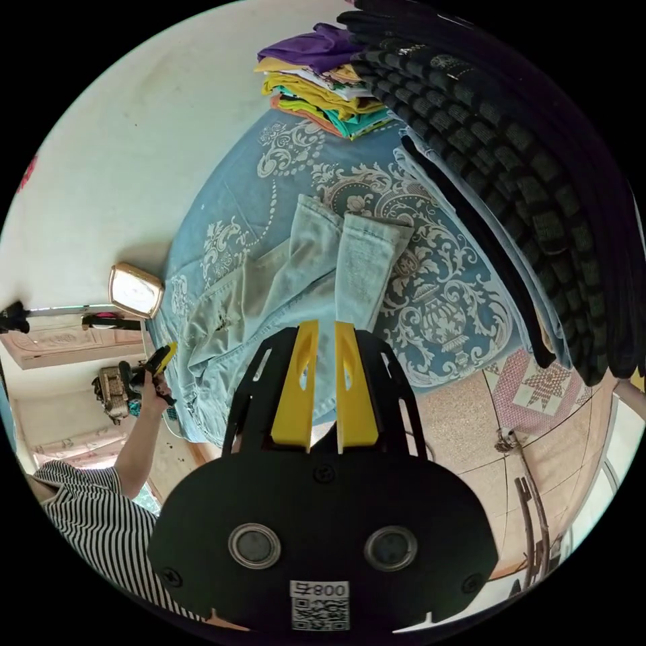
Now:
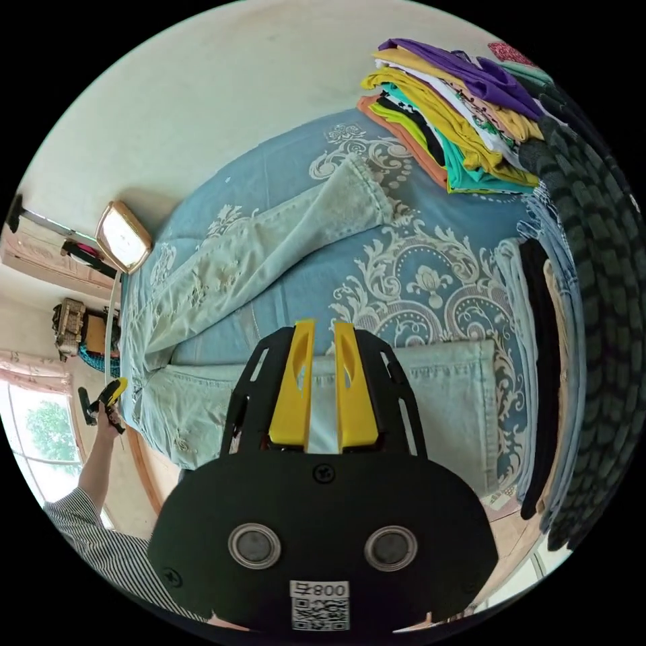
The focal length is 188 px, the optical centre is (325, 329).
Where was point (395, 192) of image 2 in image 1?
[318, 159]
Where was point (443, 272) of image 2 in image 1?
[364, 193]
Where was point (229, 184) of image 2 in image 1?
[205, 209]
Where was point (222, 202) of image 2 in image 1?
[206, 224]
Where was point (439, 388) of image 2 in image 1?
[391, 269]
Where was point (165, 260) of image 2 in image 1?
[179, 289]
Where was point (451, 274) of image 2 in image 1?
[371, 192]
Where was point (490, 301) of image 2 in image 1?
[408, 195]
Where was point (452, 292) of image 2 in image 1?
[376, 203]
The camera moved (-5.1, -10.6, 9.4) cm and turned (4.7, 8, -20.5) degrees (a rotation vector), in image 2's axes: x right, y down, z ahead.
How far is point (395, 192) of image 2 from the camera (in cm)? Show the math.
In image 1: (318, 159)
Lens distortion: too large to triangulate
Estimated depth ≈ 25.4 cm
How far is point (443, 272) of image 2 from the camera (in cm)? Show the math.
In image 1: (364, 193)
Lens distortion: too large to triangulate
Estimated depth ≈ 21.4 cm
